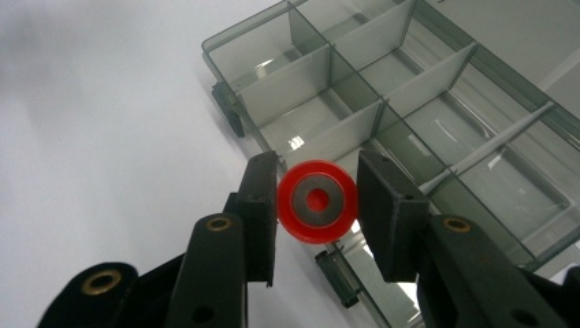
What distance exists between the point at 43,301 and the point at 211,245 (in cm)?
17.9

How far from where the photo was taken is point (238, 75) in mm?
219

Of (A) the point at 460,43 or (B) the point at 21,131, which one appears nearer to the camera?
(A) the point at 460,43

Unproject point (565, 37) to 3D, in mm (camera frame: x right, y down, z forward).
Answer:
(190, -87, 204)

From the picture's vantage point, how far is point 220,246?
0.200 feet

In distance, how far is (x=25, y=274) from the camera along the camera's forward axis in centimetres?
17.9

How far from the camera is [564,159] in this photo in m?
0.170

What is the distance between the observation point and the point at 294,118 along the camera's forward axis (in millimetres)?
202

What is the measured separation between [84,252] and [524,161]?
26.9 cm

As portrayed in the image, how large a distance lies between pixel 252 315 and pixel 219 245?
11.5 centimetres

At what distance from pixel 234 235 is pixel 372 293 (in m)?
0.118

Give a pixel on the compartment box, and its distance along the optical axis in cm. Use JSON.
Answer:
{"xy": [437, 129], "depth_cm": 18.7}

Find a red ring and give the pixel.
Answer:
[316, 201]

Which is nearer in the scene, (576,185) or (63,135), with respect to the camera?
(576,185)

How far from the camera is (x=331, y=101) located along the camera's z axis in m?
0.203

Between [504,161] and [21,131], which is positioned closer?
[504,161]

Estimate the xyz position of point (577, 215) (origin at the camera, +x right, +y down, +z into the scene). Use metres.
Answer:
(0.155, 0.028, 0.159)

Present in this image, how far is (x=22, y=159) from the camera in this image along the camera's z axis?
0.699ft

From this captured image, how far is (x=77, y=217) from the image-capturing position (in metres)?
0.190
